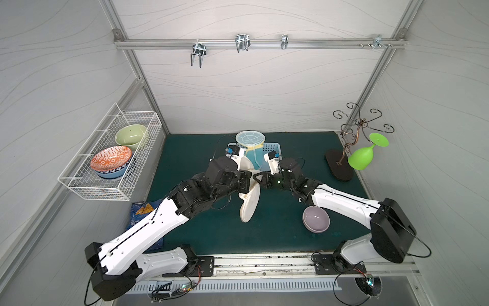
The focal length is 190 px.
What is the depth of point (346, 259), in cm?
63.4
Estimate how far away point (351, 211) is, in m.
0.50
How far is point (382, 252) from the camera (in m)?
0.46
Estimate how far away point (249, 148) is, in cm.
103.1
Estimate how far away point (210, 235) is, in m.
0.84
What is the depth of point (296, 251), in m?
0.79
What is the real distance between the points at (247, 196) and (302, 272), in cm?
39.9
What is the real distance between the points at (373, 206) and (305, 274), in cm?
45.4
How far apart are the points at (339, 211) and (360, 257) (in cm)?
18.6
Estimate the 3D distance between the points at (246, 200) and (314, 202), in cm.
23.0
